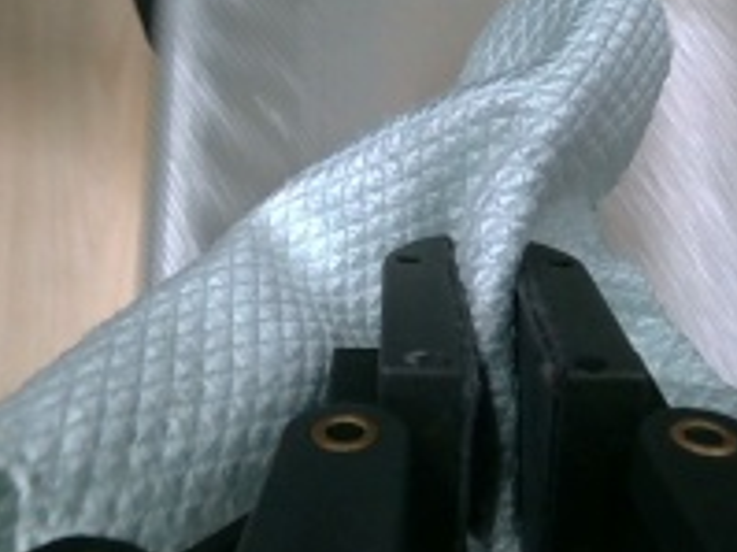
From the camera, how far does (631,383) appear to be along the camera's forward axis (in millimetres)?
74

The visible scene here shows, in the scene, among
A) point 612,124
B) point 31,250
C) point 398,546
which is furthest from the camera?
point 31,250

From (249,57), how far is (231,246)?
0.038 metres

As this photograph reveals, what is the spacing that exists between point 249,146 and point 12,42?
0.877ft

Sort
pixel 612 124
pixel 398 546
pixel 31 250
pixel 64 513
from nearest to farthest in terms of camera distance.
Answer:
1. pixel 398 546
2. pixel 64 513
3. pixel 612 124
4. pixel 31 250

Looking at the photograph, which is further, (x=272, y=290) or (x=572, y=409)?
(x=272, y=290)

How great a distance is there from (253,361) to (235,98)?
0.051 m

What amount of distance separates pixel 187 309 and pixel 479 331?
0.114ft

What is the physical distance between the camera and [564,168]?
128mm

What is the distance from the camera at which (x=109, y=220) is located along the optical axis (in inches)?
12.74

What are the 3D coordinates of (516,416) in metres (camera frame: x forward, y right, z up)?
(0.093, 0.017, -0.016)

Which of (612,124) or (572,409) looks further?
(612,124)

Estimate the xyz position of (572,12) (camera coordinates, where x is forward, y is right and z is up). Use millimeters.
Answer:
(151, 39, 50)

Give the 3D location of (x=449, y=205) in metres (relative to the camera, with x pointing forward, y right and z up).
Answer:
(0.120, 0.012, 0.011)

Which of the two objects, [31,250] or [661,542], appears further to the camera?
[31,250]

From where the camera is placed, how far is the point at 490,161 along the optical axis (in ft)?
0.396

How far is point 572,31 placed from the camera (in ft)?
0.467

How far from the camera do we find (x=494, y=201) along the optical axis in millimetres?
110

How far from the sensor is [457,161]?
0.120 meters

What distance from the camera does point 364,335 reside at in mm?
109

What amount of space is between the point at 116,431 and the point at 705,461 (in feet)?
0.188

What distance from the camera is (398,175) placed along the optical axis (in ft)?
0.387

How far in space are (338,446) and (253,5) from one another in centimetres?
8.3
